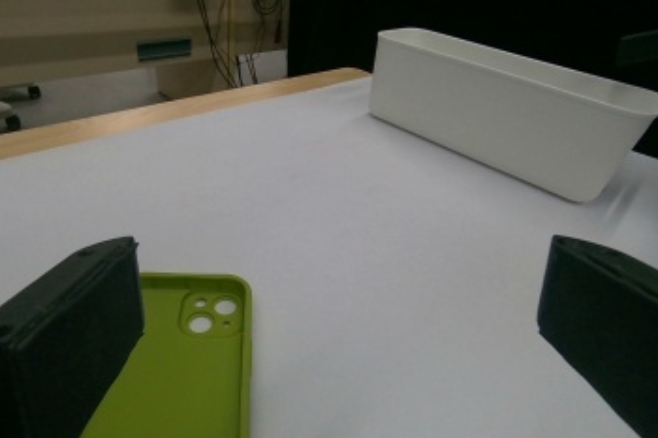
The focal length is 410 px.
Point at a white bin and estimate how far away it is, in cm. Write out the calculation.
Pixel: (548, 121)
Edges: (373, 81), (628, 150)
Span in the image = √((628 − 373)² + (150 − 81)²) = 264 px
Actual span ≈ 25.3 cm
Depth = focal length × actual span / span in the image = 410 × 25.3 / 264 = 39.3 cm
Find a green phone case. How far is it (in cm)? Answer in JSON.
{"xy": [173, 406], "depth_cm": 18.4}
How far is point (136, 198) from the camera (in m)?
0.315
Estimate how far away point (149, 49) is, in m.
1.433
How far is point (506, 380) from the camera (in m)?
0.217
